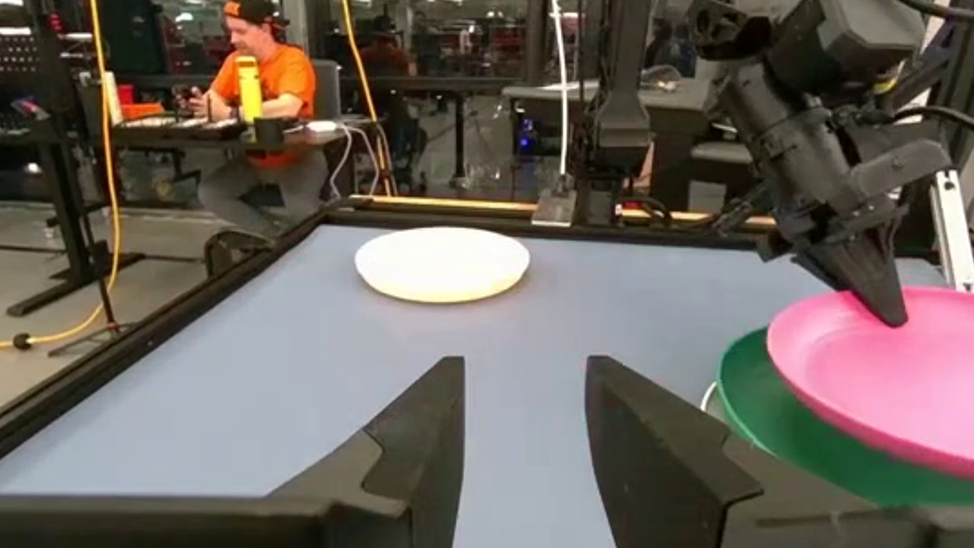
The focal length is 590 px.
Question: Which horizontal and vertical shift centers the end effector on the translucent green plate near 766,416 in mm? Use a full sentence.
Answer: To line the gripper up with the translucent green plate near 766,416, it should move 171 millimetres to the right and 146 millimetres down.

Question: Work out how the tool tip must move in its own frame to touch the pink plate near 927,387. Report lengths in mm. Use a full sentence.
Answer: Reaching the pink plate near 927,387 means the fingers travel 251 millimetres to the right, 117 millimetres down and 194 millimetres forward.

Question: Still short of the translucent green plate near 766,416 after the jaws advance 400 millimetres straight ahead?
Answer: No.

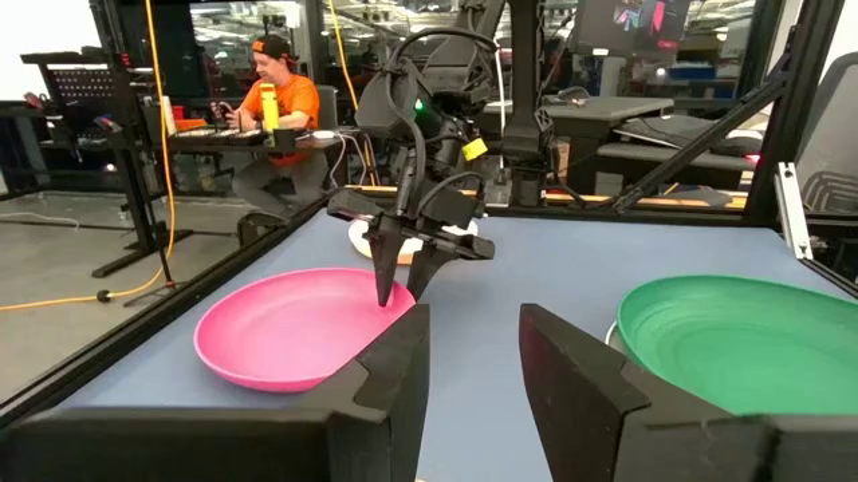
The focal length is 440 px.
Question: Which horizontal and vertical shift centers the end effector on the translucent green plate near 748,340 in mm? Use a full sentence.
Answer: To line the gripper up with the translucent green plate near 748,340, it should move 270 millimetres to the right and 155 millimetres down.

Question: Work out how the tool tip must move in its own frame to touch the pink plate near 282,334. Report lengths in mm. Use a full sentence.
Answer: Reaching the pink plate near 282,334 means the fingers travel 153 millimetres to the left, 163 millimetres down and 258 millimetres forward.

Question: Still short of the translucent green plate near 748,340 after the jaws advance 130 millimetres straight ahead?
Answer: Yes.

